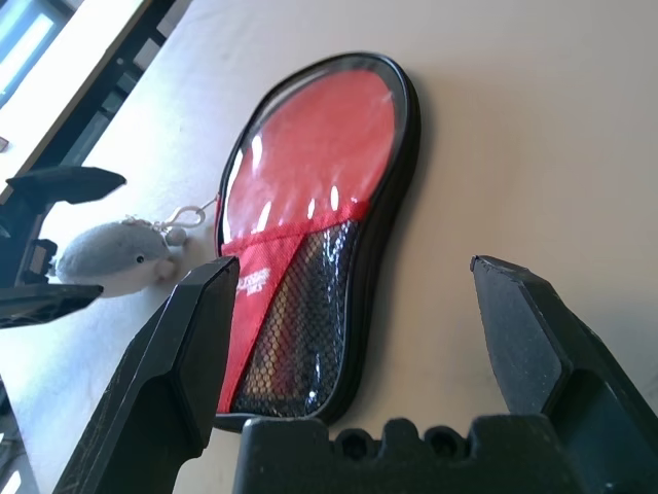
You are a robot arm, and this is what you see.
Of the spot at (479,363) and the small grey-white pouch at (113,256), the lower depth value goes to the spot at (479,363).
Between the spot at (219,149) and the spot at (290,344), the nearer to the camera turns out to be the spot at (290,344).
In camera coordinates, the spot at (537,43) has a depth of 244 mm.
